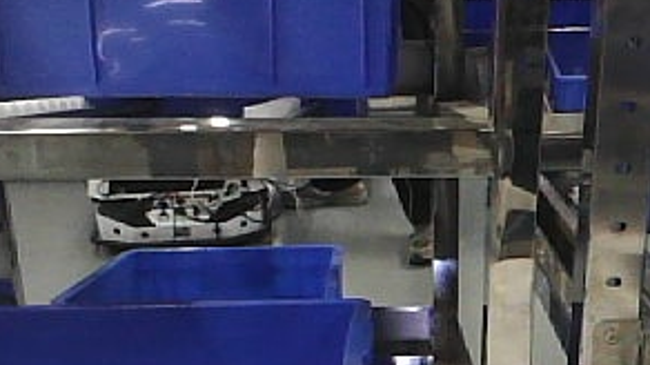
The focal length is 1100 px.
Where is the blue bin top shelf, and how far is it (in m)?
(54, 12), 1.193 m
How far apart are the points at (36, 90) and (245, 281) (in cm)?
49.8
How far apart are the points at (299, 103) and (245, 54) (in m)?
0.081
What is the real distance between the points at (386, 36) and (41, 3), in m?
0.374
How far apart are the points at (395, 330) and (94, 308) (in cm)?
57.2
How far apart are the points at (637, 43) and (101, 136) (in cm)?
40.8
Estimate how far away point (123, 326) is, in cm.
122.1
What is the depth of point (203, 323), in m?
1.230
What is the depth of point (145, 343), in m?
1.231
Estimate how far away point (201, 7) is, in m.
1.179
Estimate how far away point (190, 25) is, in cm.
118.8
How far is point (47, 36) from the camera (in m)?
1.198
